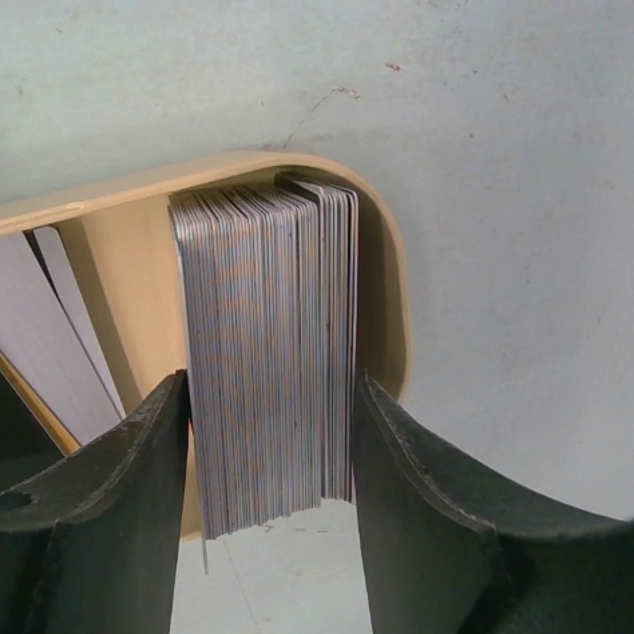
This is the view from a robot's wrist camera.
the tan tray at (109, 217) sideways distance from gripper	4.8 cm left.
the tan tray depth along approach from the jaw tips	5.0 cm.
